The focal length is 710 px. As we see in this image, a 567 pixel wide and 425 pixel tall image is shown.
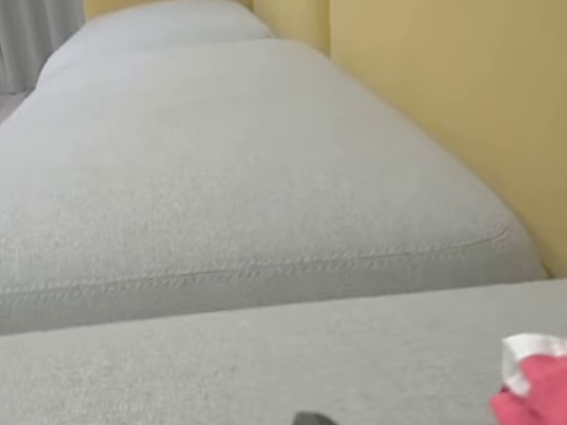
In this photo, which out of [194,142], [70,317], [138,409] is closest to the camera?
[138,409]

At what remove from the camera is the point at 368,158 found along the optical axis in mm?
682

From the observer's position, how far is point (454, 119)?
823mm

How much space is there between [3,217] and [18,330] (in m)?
0.122

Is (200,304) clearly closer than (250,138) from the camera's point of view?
Yes

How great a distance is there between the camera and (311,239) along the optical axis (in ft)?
1.811

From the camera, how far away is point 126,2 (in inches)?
105.31

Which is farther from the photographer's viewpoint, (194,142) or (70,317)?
(194,142)

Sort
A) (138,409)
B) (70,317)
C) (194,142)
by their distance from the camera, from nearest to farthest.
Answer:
(138,409) → (70,317) → (194,142)

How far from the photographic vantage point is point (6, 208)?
0.605 metres

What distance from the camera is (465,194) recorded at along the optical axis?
61.9cm

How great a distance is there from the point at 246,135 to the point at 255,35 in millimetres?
1014

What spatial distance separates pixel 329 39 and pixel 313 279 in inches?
43.17

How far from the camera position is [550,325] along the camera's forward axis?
0.351 m

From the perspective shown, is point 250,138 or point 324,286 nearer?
point 324,286

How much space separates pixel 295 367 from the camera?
0.311 meters

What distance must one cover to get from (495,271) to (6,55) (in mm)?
3271

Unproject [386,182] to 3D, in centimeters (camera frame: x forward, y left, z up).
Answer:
(62.7, -8.1, 2.1)

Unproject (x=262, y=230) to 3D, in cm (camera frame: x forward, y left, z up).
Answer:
(55.8, 1.6, -1.4)

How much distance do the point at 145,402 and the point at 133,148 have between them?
47.0cm

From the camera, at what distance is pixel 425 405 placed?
27.7 centimetres

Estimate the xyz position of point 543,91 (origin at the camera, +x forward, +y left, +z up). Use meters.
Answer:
(0.643, -0.198, 0.088)

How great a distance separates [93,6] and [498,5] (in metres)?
2.217
